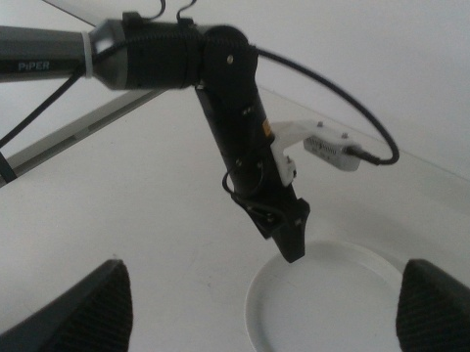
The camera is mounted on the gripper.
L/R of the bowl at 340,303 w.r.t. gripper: Right.
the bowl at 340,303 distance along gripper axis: 323 millimetres.
